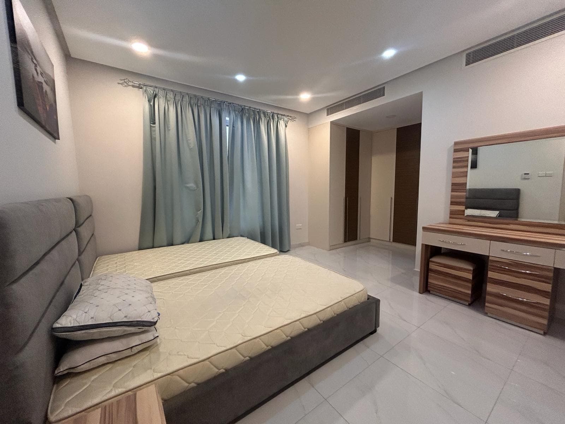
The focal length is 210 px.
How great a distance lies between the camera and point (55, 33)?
1858 millimetres

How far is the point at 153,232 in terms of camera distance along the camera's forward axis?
274 cm

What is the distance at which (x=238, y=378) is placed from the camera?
1.04m

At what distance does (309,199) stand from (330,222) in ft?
2.16

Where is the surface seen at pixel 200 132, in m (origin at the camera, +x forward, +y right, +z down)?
(2.97, -1.15, -1.10)

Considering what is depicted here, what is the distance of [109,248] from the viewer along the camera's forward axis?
258 cm

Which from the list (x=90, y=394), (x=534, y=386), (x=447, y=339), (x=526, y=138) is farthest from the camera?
(x=526, y=138)

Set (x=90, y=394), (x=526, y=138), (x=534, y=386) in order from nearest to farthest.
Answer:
(x=90, y=394)
(x=534, y=386)
(x=526, y=138)

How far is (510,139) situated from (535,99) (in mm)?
354

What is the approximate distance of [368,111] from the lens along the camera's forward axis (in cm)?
322

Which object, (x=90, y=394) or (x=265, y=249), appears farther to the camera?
(x=265, y=249)

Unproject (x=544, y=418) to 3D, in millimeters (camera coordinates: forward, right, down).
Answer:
(1093, 1339, 1055)

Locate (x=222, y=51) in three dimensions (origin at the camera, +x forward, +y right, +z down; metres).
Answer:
(2.15, -0.60, -1.62)

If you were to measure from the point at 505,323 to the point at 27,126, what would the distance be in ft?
11.8

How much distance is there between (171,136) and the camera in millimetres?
2738

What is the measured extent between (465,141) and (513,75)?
2.10 ft

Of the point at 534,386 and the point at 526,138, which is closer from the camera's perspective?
the point at 534,386

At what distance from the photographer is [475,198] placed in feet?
7.60

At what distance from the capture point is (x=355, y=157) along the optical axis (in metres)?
4.21

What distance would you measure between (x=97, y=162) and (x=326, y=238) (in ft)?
11.4

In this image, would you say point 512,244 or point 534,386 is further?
point 512,244

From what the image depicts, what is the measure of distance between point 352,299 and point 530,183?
6.90 feet

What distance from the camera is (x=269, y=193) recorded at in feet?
11.9
